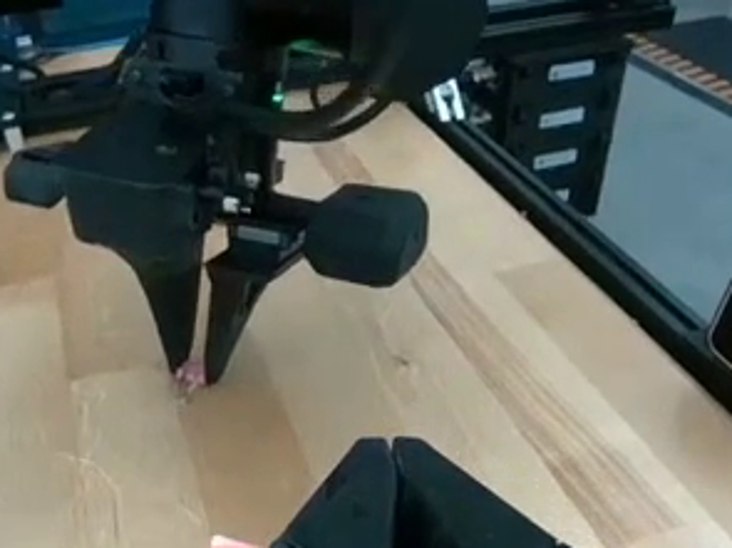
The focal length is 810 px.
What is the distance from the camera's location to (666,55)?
9.985 feet

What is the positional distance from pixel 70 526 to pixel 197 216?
14.0 cm

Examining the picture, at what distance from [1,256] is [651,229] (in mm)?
1826

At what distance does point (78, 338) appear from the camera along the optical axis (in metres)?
0.414

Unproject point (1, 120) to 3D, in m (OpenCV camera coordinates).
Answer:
(-0.278, -0.117, 0.599)

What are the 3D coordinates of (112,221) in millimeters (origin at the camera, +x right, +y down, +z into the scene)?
(-92, -19, 287)

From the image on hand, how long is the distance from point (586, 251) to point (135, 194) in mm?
287

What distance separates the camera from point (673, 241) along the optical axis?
79.14 inches

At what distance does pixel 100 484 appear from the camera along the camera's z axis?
33.2 cm

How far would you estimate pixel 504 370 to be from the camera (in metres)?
0.395

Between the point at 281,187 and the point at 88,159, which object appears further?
the point at 281,187

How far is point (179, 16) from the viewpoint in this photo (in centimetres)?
30.4

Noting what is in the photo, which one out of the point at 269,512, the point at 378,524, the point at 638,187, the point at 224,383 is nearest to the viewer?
the point at 378,524

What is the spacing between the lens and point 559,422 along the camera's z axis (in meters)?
0.366

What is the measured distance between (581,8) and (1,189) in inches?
21.14

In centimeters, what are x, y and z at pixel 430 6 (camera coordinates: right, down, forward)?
(2.0, -8.5, 26.6)

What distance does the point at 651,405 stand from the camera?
0.377m

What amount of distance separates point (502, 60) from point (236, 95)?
1.591ft

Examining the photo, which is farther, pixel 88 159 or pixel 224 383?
pixel 224 383

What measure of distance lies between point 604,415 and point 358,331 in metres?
0.127

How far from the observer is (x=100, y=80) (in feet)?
2.125

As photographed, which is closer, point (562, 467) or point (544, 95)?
point (562, 467)

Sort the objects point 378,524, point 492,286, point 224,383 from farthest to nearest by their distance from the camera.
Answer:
1. point 492,286
2. point 224,383
3. point 378,524
